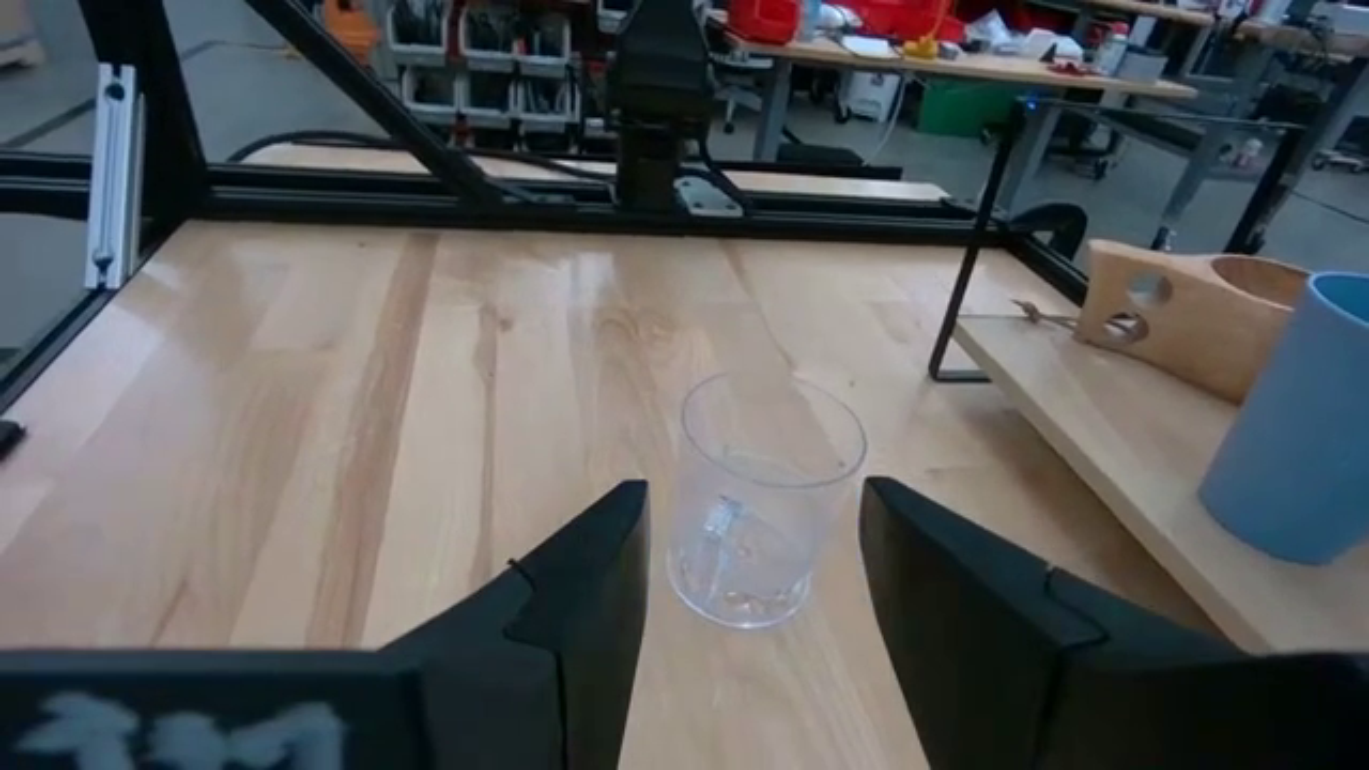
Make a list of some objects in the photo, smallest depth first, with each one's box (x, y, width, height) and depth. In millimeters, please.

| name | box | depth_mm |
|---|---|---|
| blue cup | [1198, 272, 171, 293] | 280 |
| clear plastic cup | [667, 374, 199, 255] | 309 |
| wooden shelf board | [956, 317, 413, 333] | 360 |
| wooden holder with holes | [1074, 240, 235, 162] | 391 |
| black metal bracket | [79, 0, 131, 222] | 445 |
| black metal bracket | [246, 0, 287, 210] | 543 |
| black metal bracket | [928, 101, 377, 282] | 631 |
| green box | [918, 79, 107, 58] | 4029 |

